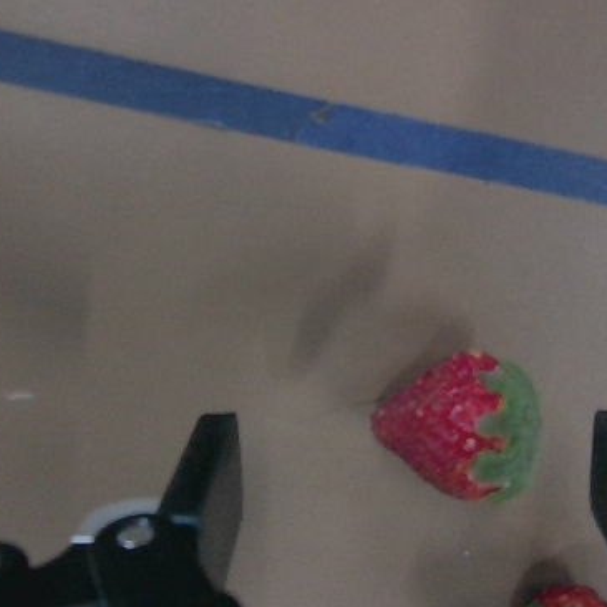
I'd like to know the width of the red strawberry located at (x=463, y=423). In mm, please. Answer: 31 millimetres
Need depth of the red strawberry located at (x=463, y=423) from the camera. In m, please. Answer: 0.160 metres
